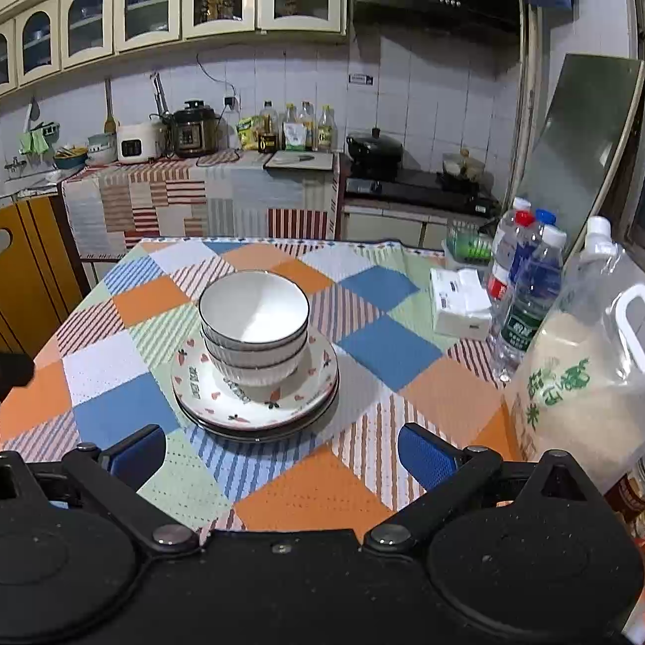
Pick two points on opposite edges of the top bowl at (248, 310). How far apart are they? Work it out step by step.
Physical size ≈ 12.4 cm
Edge pixels: (199, 310), (308, 310)
Size in the image = 308 - 199 = 109 px
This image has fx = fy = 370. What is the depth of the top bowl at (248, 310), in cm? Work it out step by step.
Distance from the camera = focal length × physical size / size in the image = 370 × 12.4 / 109 = 42.1 cm
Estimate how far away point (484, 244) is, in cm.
62.0
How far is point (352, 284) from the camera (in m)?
0.694
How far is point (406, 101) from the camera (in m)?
1.475
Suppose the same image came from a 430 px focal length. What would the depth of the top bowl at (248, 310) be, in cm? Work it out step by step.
Distance from the camera = focal length × physical size / size in the image = 430 × 12.4 / 109 = 48.9 cm
